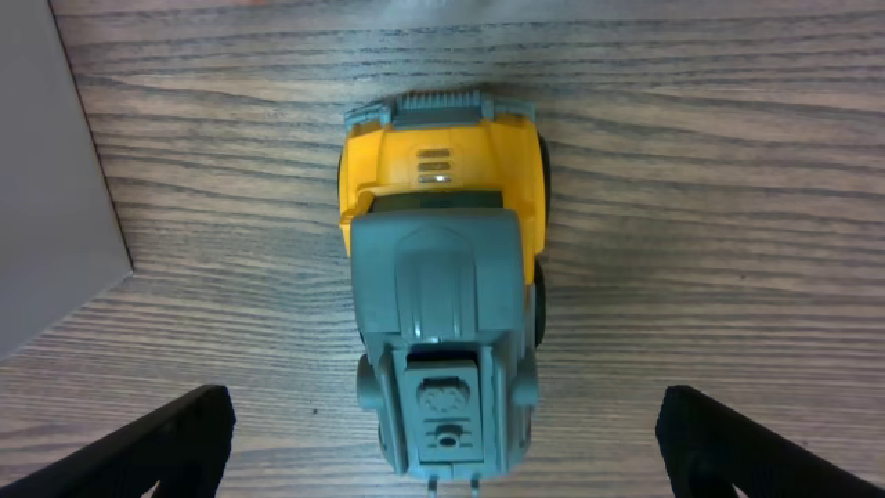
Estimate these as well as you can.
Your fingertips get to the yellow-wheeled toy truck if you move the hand zero centimetres to the right, four centimetres up and four centimetres forward.
